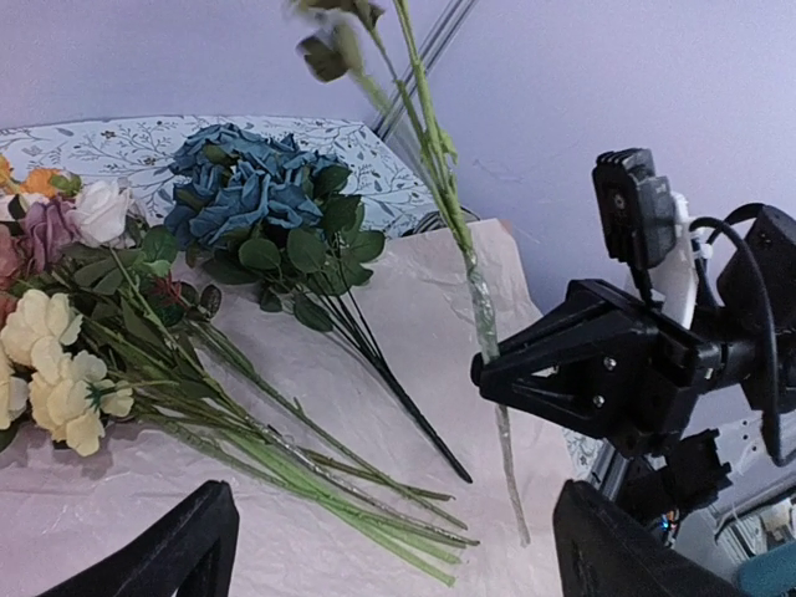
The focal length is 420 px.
What horizontal-and-vertical displacement aligns the gripper with the paper located at column 72, row 509? Answer: Correction is 20.2 centimetres to the left and 11.6 centimetres down.
Along the approach direction, how far must the gripper still advance to reach the paper located at column 72, row 509? Answer: Close to 4.9 centimetres.
Horizontal alignment with the yellow bloom located at column 42, row 316 requires moving which way, left or right? Answer: Left.
Going 5 centimetres along the direction the fingers point: short of the yellow bloom located at column 42, row 316 still? Answer: yep
